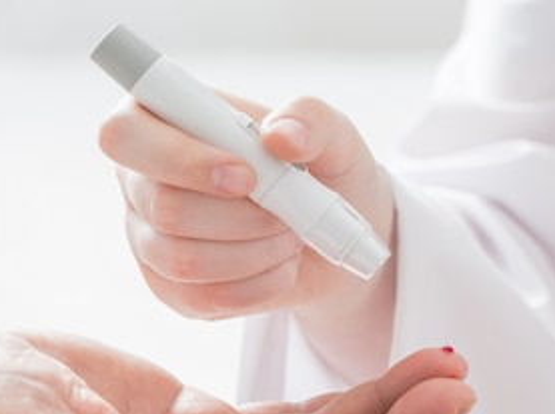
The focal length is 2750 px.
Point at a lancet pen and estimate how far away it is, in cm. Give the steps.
Location: (243, 143)
Edges: (107, 39), (383, 263)
Size in the image = sqrt((383 - 107)^2 + (263 - 39)^2) = 355 px
Actual size ≈ 10.9 cm
Depth = focal length * actual size / size in the image = 2750 * 10.9 / 355 = 84.4 cm
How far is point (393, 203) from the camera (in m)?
1.032
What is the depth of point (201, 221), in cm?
87.4
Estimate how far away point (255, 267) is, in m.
0.892
